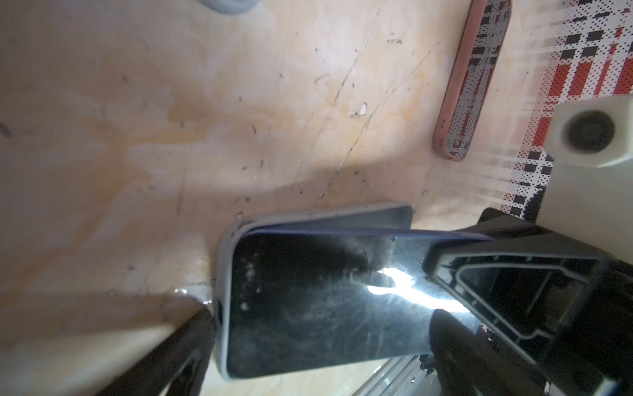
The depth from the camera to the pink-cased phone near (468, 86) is 20.0 cm.
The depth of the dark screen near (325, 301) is 10.5 cm.
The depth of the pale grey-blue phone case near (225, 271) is 9.0 cm.
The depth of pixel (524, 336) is 11.8 cm.
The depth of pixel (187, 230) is 8.2 cm.
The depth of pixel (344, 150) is 12.8 cm.
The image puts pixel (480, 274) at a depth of 12.6 cm.
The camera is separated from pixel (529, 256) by 11.3 cm.
